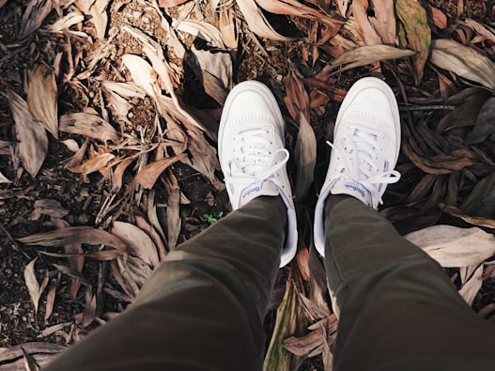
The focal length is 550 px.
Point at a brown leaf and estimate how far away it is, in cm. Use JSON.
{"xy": [410, 22], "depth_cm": 86.3}
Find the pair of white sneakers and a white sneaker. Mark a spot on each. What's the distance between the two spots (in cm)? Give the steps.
Pair of white sneakers: at (345, 165), depth ≈ 83.3 cm
White sneaker: at (256, 152), depth ≈ 84.3 cm
Gap in the image plane ≈ 13.6 cm
Depth gap = 84.3 - 83.3 = 1.0 cm
Total distance = √(gap in the image plane² + depth gap²) = √(13.6² + 1.0²) = 13.6 cm
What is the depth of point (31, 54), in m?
0.852
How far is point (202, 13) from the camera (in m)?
0.868
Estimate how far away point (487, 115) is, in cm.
85.4
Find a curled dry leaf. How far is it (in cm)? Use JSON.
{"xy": [456, 245], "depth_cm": 84.0}
